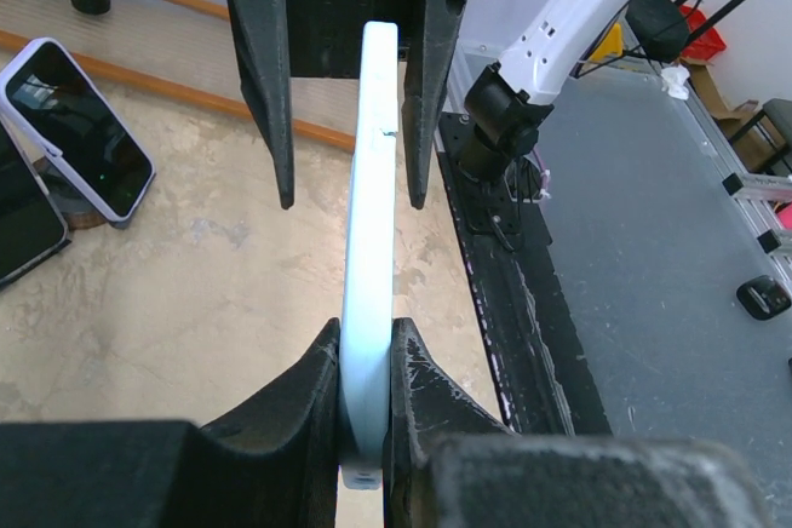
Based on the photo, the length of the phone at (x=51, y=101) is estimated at 148 mm.
